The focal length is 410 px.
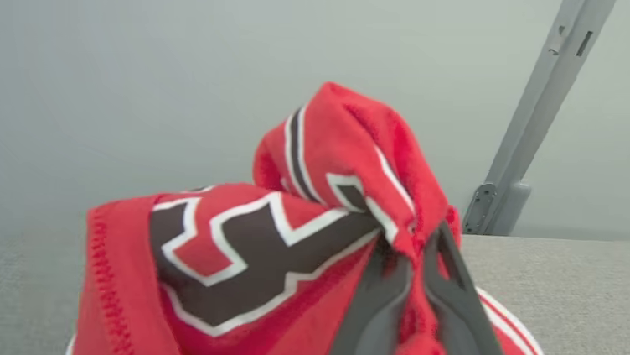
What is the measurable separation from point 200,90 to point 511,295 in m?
0.445

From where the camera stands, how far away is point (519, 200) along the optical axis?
0.667m

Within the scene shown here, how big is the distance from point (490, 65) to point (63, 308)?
0.509m

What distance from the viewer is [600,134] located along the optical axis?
0.582m

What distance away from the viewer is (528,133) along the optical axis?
58.8 cm

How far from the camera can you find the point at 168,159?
63.1 cm

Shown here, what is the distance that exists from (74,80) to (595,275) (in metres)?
0.628

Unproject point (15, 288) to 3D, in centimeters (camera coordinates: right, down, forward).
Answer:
(-18.9, 7.2, 29.3)

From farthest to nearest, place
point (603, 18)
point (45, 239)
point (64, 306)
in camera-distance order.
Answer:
point (603, 18), point (45, 239), point (64, 306)

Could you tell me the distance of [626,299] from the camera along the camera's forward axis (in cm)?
31.3

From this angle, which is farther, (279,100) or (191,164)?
(191,164)

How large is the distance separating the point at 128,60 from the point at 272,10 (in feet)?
0.606

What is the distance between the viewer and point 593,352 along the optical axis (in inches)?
10.42

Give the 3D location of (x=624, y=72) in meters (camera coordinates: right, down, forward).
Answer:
(0.438, -0.154, 0.518)

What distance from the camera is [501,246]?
0.373 m

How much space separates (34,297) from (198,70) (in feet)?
1.097

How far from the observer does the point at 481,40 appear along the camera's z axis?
1.642 ft

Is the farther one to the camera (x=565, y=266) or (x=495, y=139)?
(x=495, y=139)

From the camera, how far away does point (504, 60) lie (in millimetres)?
514

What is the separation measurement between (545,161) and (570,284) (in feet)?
1.159

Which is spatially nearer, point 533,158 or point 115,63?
point 115,63

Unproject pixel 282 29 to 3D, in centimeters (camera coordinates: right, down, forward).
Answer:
(-3.5, -17.3, 51.0)

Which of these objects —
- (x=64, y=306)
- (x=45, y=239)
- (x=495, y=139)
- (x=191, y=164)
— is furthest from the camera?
(x=191, y=164)
